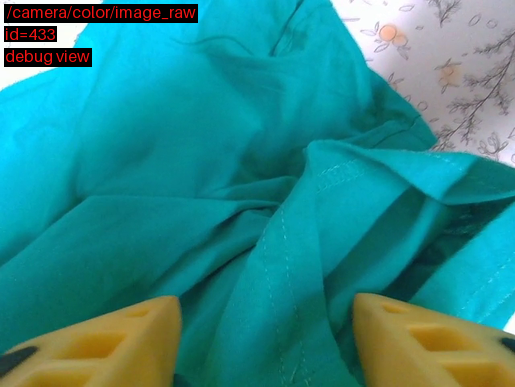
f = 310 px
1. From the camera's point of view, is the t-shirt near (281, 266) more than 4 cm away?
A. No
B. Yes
B
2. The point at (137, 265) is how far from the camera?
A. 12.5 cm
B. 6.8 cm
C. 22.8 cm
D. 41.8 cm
A
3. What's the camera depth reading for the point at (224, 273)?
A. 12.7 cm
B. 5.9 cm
A
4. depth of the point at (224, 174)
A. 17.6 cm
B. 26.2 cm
A
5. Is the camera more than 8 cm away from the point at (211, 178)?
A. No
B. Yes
B
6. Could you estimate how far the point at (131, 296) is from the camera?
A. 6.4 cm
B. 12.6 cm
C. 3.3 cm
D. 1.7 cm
B
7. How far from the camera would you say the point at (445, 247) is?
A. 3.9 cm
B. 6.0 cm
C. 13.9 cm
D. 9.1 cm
D
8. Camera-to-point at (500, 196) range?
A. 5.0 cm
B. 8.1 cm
B
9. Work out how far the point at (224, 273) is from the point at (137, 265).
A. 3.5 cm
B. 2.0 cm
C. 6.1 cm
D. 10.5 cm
A
